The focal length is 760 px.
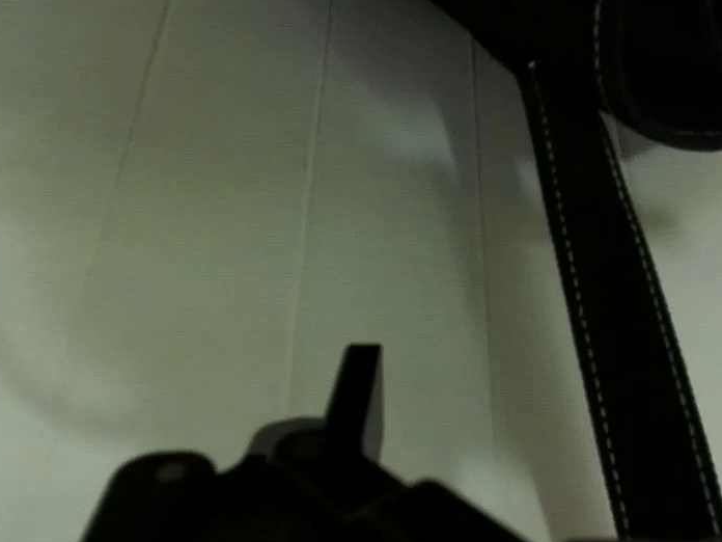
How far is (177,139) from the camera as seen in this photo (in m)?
0.34

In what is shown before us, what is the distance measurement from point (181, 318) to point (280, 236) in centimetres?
5.6

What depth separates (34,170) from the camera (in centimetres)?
32.2

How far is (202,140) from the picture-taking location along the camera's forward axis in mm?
347

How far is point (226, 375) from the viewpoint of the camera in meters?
0.29

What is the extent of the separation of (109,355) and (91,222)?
0.06 metres

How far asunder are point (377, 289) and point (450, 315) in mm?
34

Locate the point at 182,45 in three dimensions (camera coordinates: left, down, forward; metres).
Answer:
(0.084, -0.107, 0.375)

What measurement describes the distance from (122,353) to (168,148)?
9.8 centimetres

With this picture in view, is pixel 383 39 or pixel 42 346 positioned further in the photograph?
pixel 383 39

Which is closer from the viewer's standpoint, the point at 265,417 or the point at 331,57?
the point at 265,417

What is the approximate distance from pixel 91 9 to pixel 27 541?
0.24m

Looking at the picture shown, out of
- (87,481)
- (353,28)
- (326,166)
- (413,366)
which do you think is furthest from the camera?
(353,28)

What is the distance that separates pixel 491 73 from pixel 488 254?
0.12 metres

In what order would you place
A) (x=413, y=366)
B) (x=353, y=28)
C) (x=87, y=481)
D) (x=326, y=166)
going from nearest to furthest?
(x=87, y=481) → (x=413, y=366) → (x=326, y=166) → (x=353, y=28)

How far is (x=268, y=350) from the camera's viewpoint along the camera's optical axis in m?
0.30

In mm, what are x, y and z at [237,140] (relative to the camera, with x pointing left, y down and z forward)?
(55, -58, 351)

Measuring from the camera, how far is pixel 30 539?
253mm

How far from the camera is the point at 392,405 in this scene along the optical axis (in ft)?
0.98

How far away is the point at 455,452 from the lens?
29.3 centimetres

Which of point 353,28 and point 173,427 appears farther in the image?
point 353,28

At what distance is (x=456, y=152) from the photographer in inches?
14.76

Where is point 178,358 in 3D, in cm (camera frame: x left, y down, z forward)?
(6.7, 3.3, 29.3)
